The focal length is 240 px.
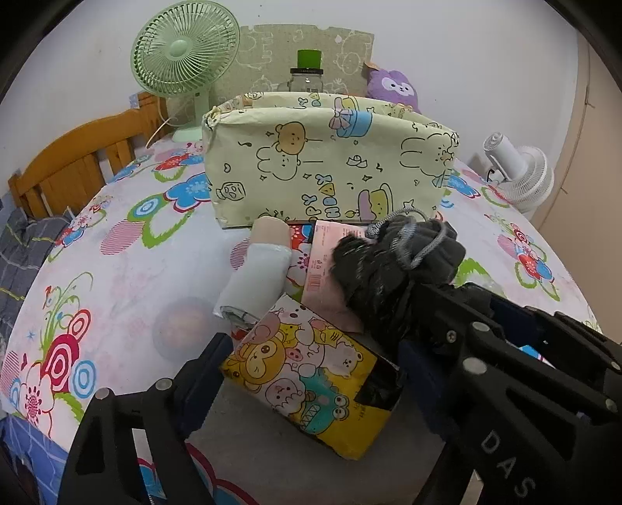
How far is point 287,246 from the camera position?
0.162 metres

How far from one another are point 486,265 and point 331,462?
204 millimetres

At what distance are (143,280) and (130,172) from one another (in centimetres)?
30.1

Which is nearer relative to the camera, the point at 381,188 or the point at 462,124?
the point at 381,188

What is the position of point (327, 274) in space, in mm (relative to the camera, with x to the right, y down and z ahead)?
(9, 2, 151)

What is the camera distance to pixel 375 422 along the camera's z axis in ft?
0.282

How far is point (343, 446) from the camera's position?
3.14 inches

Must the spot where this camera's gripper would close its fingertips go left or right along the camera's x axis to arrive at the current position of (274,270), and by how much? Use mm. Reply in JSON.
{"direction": "left", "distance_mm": 24}

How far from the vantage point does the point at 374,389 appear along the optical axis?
3.69 inches

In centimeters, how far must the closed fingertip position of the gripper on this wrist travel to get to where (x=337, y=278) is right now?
3.7

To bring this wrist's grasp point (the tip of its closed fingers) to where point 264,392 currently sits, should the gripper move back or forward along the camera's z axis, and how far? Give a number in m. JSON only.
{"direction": "back", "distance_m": 0.043}

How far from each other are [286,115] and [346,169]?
0.193 feet

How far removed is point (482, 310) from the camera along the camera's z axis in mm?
94

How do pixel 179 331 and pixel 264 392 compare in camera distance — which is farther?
pixel 179 331

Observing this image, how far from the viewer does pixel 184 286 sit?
150mm

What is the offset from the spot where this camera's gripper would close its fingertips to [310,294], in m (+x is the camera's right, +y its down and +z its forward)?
(-0.002, -0.021, 0.011)

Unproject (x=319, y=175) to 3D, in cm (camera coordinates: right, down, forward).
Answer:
(0.4, -6.9, 16.2)

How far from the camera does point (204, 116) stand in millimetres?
121

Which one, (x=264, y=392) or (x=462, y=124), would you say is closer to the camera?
(x=264, y=392)

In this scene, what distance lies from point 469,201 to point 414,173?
0.171 metres

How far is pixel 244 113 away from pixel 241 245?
99 millimetres

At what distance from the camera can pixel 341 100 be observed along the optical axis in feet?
0.772

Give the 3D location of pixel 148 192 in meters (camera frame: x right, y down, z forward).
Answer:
(-0.213, -0.102, 0.243)

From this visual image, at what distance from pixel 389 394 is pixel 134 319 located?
16.1cm

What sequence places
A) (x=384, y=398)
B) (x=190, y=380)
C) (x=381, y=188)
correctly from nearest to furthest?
(x=190, y=380)
(x=384, y=398)
(x=381, y=188)

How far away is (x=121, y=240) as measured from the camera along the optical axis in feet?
0.591

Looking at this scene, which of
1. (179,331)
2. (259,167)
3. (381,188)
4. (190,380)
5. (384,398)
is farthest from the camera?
(381,188)
